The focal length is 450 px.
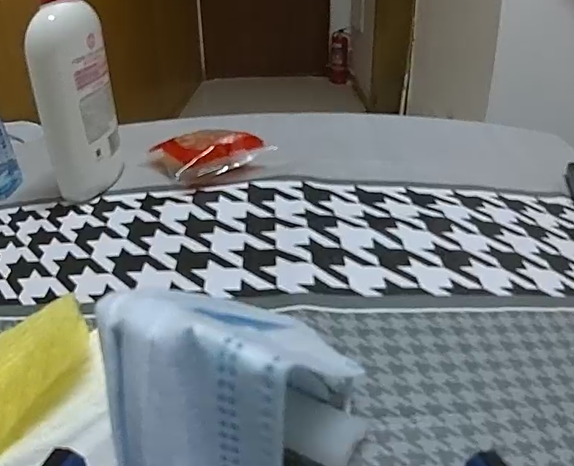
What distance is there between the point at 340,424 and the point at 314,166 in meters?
0.226

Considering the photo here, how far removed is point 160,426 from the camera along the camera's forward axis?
80mm

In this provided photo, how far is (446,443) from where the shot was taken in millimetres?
143

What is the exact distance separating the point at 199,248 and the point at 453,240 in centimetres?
14.7

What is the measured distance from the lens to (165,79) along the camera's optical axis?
2519 mm

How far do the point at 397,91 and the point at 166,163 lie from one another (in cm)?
257.4

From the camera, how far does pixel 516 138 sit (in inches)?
16.39

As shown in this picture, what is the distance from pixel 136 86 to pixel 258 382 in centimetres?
220.2

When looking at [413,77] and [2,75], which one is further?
[413,77]

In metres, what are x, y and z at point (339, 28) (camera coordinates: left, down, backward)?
(-0.434, -1.713, -3.445)

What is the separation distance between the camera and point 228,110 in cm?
289.2

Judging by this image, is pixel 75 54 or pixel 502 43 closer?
pixel 75 54

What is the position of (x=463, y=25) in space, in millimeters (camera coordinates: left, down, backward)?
(-561, -698, -1270)

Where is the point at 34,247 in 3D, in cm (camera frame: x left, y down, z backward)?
(16.1, 0.3, -25.8)

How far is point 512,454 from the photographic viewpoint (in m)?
0.136

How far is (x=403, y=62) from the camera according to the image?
2524mm

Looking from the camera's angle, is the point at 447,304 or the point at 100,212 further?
the point at 100,212

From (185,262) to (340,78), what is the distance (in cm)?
349.6

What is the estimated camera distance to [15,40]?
1119 millimetres

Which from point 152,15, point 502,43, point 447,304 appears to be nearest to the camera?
point 447,304

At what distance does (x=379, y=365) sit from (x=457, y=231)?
0.402 feet

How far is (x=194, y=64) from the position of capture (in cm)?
330.5

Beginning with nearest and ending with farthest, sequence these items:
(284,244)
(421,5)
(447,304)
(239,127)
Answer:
(447,304) → (284,244) → (239,127) → (421,5)
